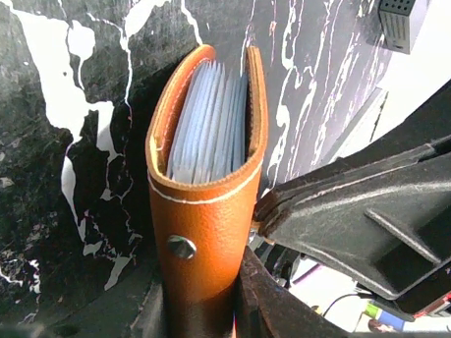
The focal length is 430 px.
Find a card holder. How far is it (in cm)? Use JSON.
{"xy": [200, 211], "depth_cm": 8.5}
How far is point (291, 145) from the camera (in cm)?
28.0
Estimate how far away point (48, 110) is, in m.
0.091
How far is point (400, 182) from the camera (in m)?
0.138
